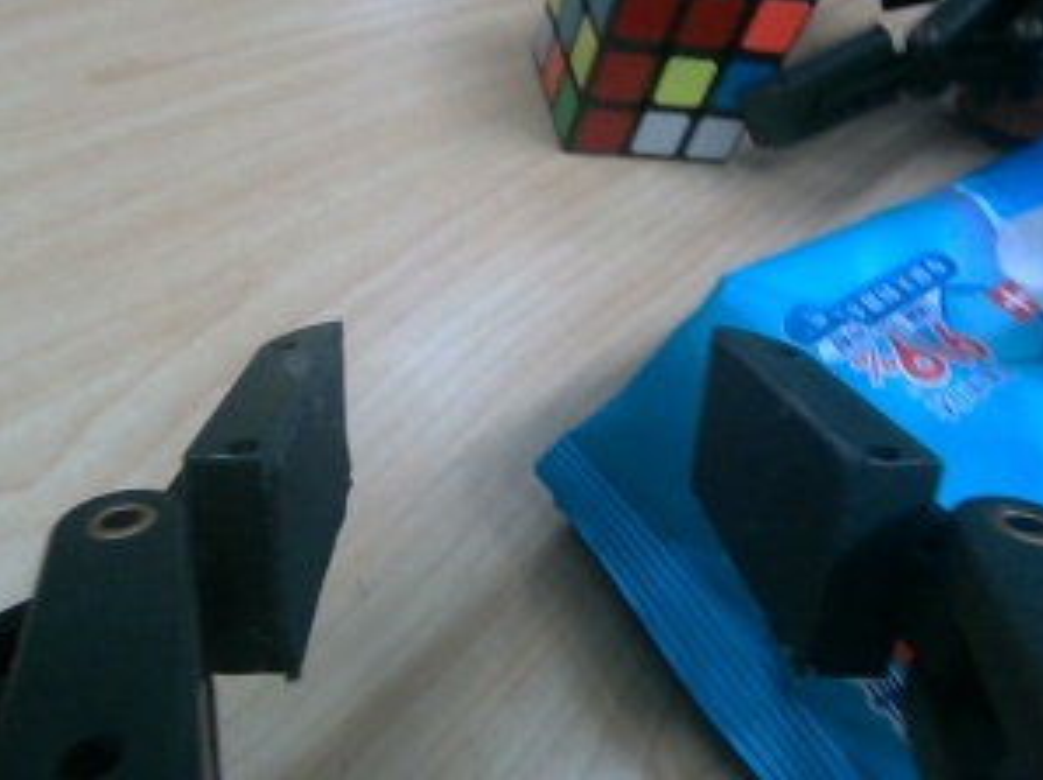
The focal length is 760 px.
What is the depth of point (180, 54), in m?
0.23
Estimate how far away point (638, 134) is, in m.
0.23
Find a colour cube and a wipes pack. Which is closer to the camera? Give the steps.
Colour cube: at (673, 19), depth ≈ 19.9 cm
Wipes pack: at (1034, 386), depth ≈ 10.5 cm
Compare the depths: 10.5 < 19.9
Answer: wipes pack
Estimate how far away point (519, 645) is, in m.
0.14
